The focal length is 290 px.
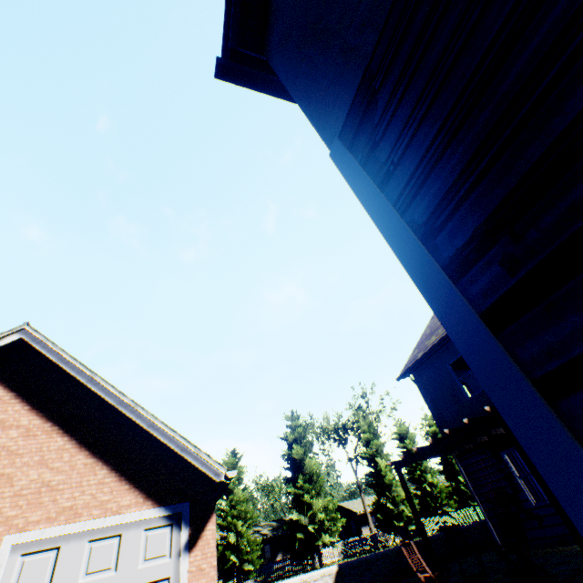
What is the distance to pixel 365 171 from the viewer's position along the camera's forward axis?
5.53ft

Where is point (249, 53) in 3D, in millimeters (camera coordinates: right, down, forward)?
(-610, -3432, 4199)

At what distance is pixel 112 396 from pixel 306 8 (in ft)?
28.9

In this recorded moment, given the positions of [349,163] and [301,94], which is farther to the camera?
[301,94]

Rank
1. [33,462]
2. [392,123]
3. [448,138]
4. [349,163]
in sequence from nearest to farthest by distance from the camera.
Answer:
[448,138]
[392,123]
[349,163]
[33,462]

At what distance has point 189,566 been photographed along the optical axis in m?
6.33

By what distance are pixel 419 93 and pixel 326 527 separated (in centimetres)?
3520

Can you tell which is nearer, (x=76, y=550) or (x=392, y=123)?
(x=392, y=123)

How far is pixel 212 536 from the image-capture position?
267 inches

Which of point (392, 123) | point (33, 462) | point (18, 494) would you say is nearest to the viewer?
point (392, 123)

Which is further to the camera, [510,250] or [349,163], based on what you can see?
[349,163]

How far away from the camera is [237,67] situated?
14.0 feet

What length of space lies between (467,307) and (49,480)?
364 inches

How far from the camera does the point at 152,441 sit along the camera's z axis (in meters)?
7.71

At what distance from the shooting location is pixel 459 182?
1.10 metres

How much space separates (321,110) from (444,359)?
13.0m

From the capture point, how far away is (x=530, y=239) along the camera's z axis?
2.84 feet

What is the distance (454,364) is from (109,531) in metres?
14.8

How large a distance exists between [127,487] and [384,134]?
8.84 m

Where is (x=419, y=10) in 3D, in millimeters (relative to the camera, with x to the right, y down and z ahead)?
(598, -1312, 1361)

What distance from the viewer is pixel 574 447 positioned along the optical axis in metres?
0.73

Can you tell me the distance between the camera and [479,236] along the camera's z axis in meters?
1.01

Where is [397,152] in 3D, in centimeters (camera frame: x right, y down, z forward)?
(52, -69, 144)
